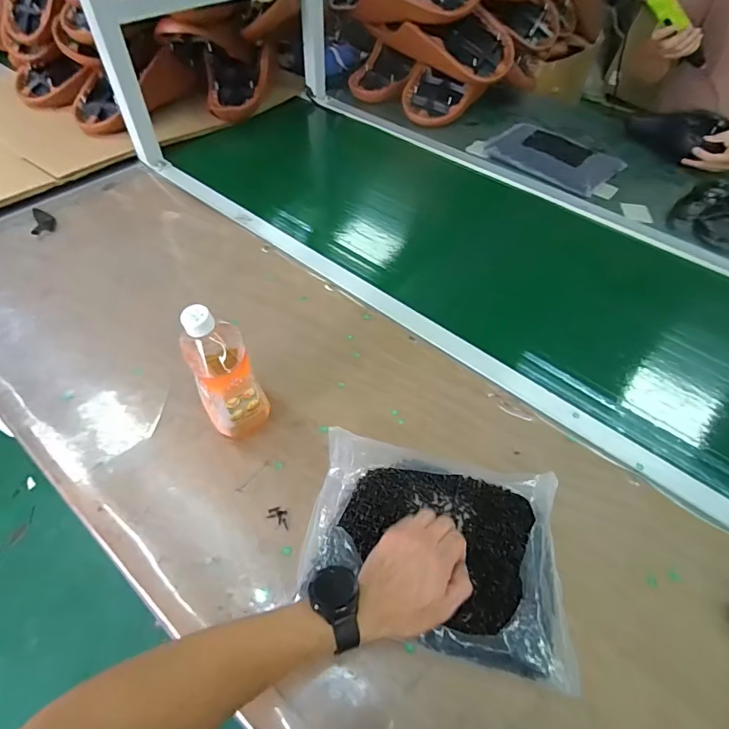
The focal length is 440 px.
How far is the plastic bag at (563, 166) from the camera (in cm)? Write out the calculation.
Edge pixels: (495, 137), (608, 182)
True span ~ 30.5 cm
Span in the image = sqrt((608 - 495)**2 + (182 - 137)**2) = 122 px
Distance from the camera = focal length * true span / span in the image = 440 * 30.5 / 122 = 110.0 cm
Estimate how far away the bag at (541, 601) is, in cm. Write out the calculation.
Edge pixels: (300, 556), (566, 613)
True span ~ 30.6 cm
Span in the image = sqrt((566 - 300)**2 + (613 - 556)**2) = 272 px
Distance from the camera = focal length * true span / span in the image = 440 * 30.6 / 272 = 49.5 cm
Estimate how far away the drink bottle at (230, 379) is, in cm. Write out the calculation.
Edge pixels: (195, 303), (249, 434)
True span ~ 17.5 cm
Span in the image = sqrt((249 - 195)**2 + (434 - 303)**2) = 142 px
Distance from the camera = focal length * true span / span in the image = 440 * 17.5 / 142 = 54.2 cm
